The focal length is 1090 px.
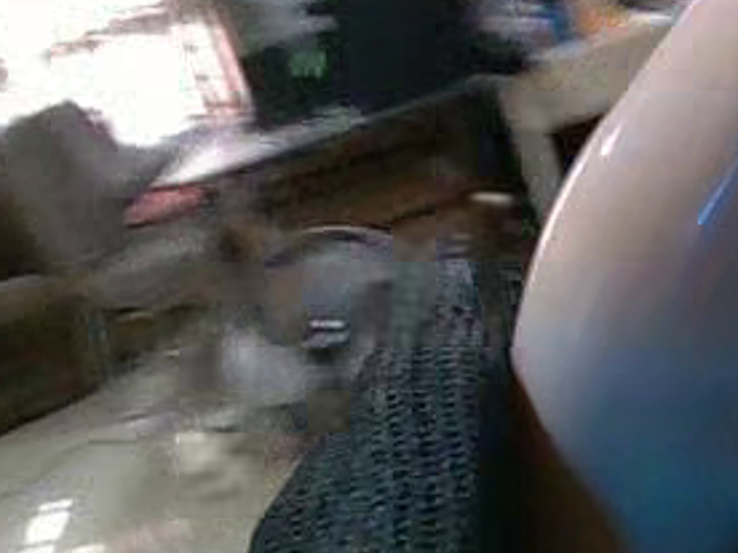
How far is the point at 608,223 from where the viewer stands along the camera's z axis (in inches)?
2.69

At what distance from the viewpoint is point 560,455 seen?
0.236ft

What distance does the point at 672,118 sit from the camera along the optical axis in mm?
66

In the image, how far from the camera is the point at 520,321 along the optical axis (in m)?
0.077

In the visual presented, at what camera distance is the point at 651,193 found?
0.066 metres

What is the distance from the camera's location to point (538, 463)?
0.242 feet

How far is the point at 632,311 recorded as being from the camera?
0.216 feet

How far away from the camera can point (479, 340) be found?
3.13 inches

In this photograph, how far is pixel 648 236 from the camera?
2.58 inches

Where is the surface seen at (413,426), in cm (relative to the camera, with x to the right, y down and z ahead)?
(0.3, 1.0, 7.1)
